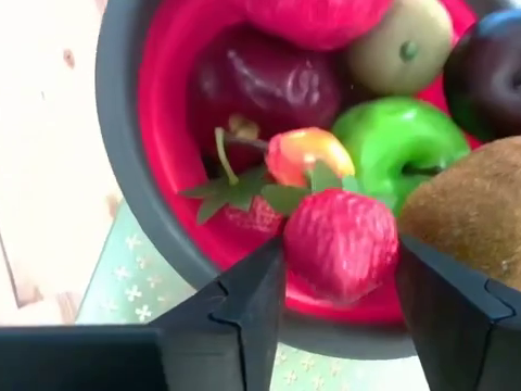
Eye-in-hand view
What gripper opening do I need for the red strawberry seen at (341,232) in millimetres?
32 mm
